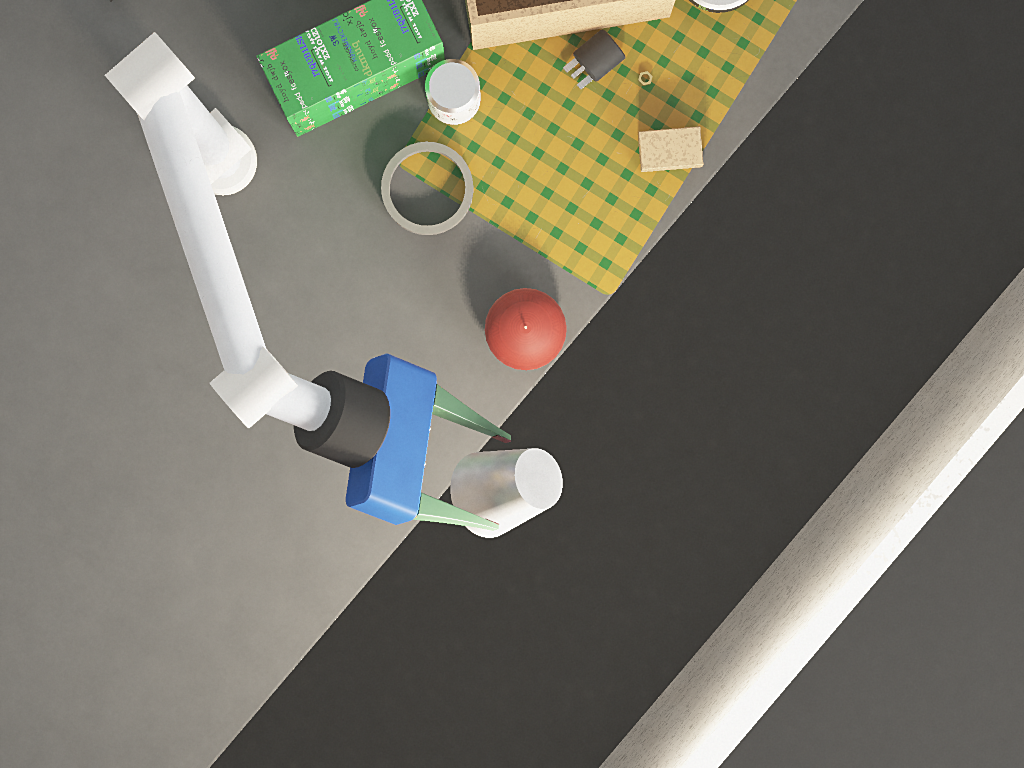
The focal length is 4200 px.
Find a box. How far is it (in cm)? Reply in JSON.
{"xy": [351, 60], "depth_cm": 400.5}
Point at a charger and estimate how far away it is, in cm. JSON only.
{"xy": [596, 58], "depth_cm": 418.0}
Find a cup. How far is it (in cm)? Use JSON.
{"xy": [506, 486], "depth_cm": 381.1}
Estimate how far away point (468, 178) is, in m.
4.188
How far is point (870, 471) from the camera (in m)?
4.790
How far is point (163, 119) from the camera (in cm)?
360.6
